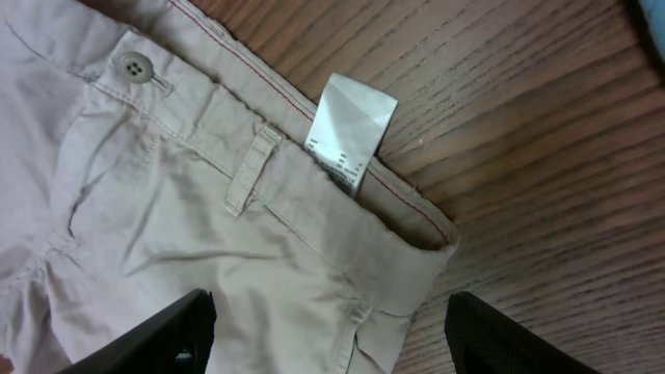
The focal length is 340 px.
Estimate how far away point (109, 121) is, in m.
0.190
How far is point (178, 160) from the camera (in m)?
0.196
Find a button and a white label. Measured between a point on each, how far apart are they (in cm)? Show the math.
Button: pixel (132, 68), depth ~ 18.1 cm
White label: pixel (353, 131), depth ~ 16.8 cm
Offset across the image ~ 12.4 cm
Depth offset = 18.1 - 16.8 = 1.3 cm
Distance = sqrt(offset across the image**2 + depth offset**2) = sqrt(12.4**2 + 1.3**2) = 12.5 cm
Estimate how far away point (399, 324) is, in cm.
17.4
